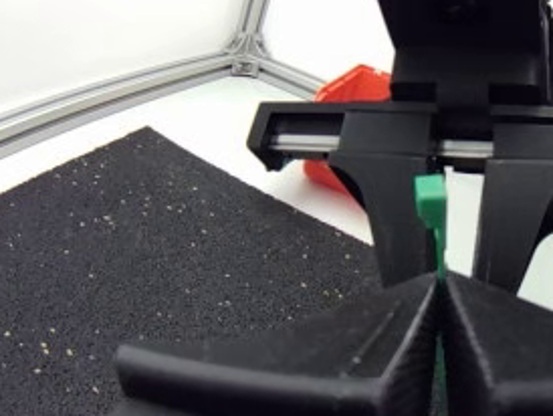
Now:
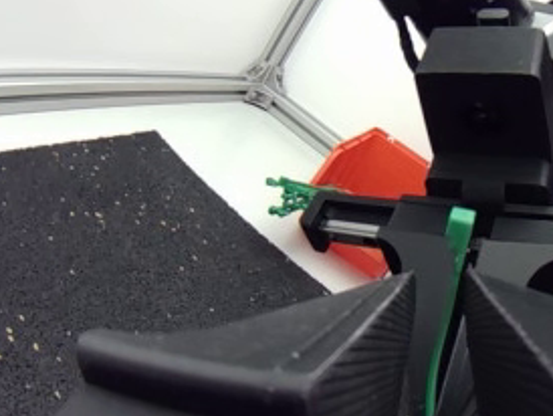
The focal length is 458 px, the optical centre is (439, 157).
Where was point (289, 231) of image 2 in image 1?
[293, 183]
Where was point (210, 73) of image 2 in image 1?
[191, 58]
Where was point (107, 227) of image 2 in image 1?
[117, 226]
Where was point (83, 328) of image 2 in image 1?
[112, 325]
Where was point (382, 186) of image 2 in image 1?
hidden
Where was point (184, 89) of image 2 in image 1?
[169, 80]
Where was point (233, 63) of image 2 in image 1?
[211, 42]
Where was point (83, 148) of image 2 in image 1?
[82, 162]
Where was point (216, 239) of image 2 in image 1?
[223, 208]
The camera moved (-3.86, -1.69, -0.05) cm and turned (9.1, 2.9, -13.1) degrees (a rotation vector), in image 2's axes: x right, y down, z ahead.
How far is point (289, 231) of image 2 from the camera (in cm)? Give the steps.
Same point in image 1: (293, 183)
Lens distortion: too large to triangulate
Estimated depth ≈ 55.5 cm
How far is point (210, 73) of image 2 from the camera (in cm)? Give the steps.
Same point in image 1: (191, 58)
Lens distortion: too large to triangulate
Estimated depth ≈ 74.2 cm
